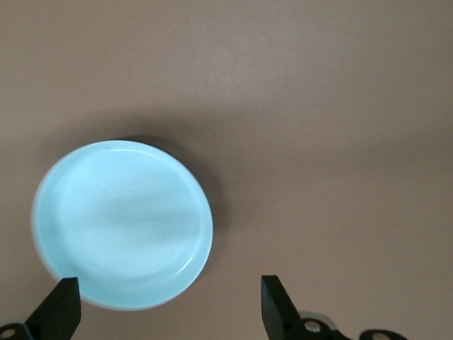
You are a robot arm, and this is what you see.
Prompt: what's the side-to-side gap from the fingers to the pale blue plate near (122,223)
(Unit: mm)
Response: Seen from the wrist camera, the pale blue plate near (122,223) is offset from the fingertips by 62 millimeters to the left.

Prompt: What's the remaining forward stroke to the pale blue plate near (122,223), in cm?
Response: The axial distance from the jaws to the pale blue plate near (122,223) is 17.7 centimeters.

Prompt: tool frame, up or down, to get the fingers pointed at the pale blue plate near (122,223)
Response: In the gripper frame, pointing straight at the pale blue plate near (122,223) requires the gripper to move down.

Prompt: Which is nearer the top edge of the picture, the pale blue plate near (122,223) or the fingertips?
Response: The pale blue plate near (122,223) is closer to the top edge than the fingertips.

